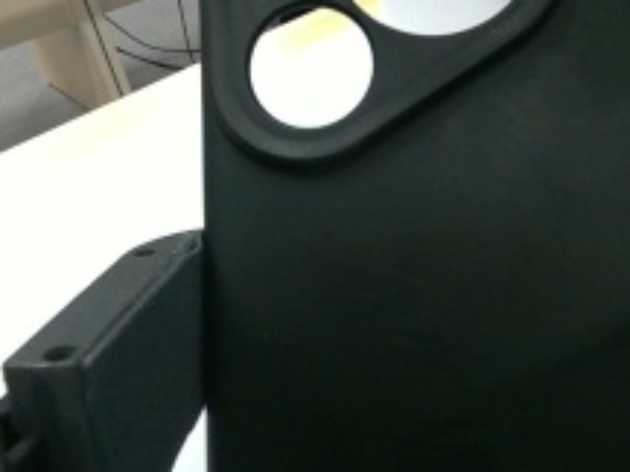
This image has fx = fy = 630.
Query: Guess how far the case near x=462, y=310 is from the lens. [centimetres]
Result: Depth: 8.1 cm.
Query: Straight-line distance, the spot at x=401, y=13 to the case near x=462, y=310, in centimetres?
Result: ~29.1 cm
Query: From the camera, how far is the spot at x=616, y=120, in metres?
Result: Looks like 0.076 m.
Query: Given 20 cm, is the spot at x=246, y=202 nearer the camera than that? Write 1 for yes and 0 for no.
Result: 1
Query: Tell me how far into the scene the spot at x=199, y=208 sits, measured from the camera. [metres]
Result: The spot at x=199, y=208 sits about 0.354 m away.
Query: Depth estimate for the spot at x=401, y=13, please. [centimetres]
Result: The spot at x=401, y=13 sits about 33.9 cm away.
